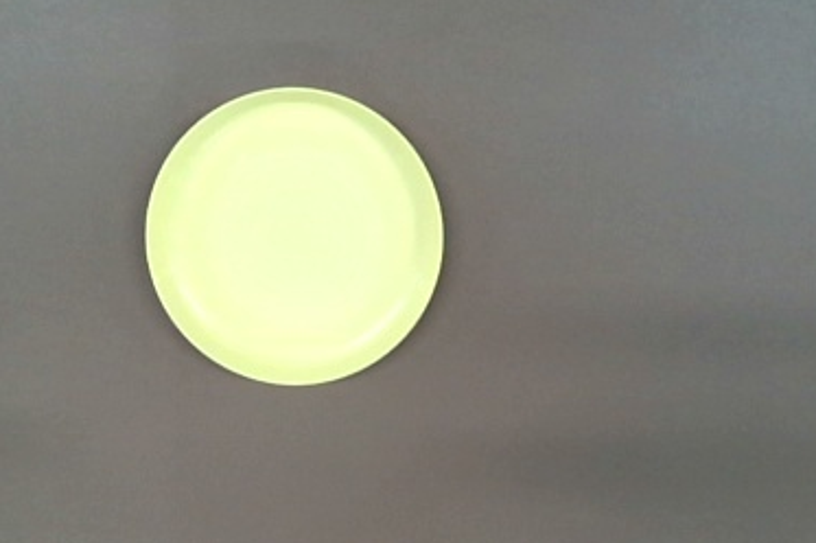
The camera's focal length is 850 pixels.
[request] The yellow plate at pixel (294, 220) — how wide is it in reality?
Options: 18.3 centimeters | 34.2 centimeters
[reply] 18.3 centimeters
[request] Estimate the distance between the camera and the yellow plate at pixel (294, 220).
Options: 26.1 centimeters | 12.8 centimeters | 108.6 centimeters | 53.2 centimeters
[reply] 53.2 centimeters
